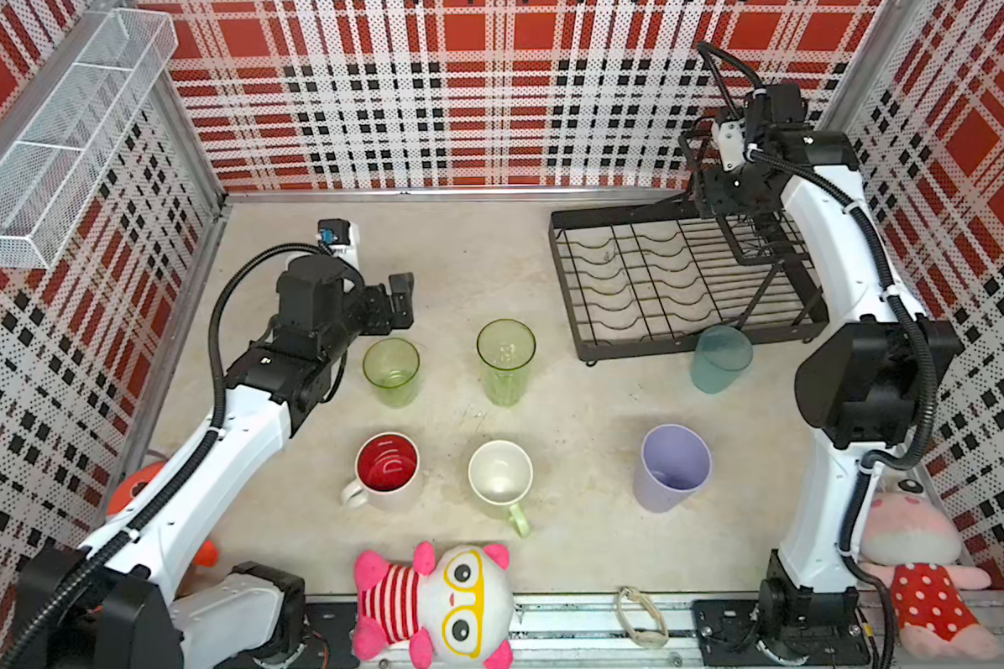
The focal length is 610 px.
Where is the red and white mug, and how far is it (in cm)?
(386, 462), 86.6 cm
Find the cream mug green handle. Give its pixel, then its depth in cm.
(501, 473), 87.1 cm
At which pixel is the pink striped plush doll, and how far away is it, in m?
(457, 604), 0.700 m
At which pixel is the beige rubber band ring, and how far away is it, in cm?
(659, 639), 73.0 cm
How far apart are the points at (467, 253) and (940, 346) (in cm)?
76.1
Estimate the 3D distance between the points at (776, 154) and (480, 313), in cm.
55.7
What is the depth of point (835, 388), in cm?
54.4
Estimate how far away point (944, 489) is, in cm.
89.6
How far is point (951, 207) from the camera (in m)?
0.871
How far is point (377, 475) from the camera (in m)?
0.872
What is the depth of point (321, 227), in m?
0.714
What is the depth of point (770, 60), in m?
1.050
